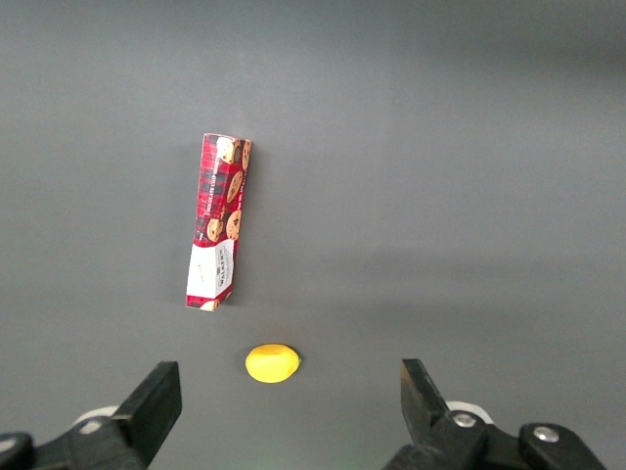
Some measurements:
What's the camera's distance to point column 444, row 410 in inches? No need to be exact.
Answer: 4 inches
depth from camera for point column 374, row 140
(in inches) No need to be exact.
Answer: 21 inches
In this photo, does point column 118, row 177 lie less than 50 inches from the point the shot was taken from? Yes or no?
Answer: yes
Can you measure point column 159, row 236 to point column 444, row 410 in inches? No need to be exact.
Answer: 21 inches
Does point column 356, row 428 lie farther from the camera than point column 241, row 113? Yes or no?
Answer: yes
